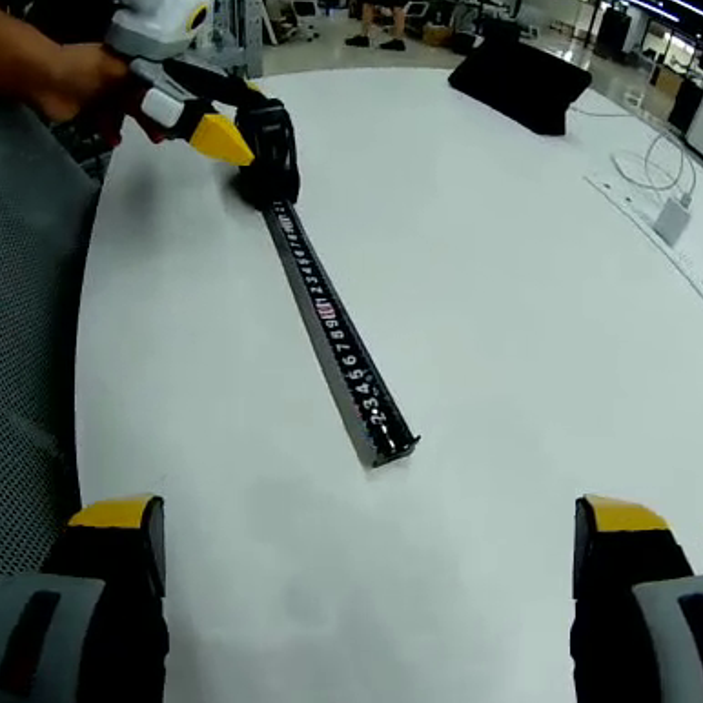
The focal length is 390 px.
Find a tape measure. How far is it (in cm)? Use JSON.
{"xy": [372, 419], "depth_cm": 19.6}
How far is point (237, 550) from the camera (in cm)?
16.3
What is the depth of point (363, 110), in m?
0.479
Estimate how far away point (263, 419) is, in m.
0.208
